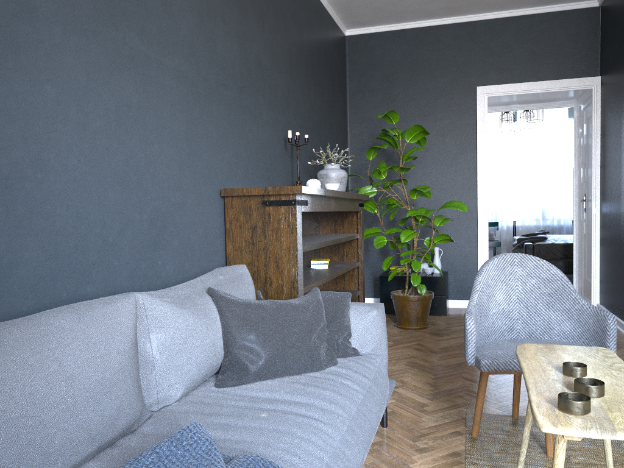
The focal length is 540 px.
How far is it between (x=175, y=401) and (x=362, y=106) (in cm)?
469

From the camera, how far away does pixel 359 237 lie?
14.7 ft

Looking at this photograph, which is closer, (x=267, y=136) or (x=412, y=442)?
(x=412, y=442)

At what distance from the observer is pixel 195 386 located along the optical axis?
1.86 metres

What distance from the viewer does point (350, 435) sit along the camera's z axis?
1650 mm

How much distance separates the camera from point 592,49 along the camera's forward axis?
5.22 m

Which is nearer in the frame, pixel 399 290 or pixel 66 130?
pixel 66 130

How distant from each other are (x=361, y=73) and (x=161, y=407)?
487 centimetres

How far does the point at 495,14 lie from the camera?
543 centimetres

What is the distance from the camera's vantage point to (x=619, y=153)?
456cm

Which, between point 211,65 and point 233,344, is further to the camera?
point 211,65

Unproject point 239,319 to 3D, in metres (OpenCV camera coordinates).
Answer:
(-0.26, 0.28, 1.96)

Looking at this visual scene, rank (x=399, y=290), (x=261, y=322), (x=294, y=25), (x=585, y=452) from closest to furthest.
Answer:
(x=261, y=322)
(x=585, y=452)
(x=294, y=25)
(x=399, y=290)

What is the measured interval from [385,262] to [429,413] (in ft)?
7.54

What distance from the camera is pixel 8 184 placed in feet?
5.14

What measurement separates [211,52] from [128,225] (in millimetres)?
1171

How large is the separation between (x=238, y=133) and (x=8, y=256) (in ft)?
5.79

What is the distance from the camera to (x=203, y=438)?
49.4 inches

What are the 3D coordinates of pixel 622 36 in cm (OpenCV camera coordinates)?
(255, -170, 444)

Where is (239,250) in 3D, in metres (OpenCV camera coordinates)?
(-0.39, 0.04, 2.90)

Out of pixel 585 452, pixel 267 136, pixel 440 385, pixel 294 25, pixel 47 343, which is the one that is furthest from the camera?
pixel 294 25

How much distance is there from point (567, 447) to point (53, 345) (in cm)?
209

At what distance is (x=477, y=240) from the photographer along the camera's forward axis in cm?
562
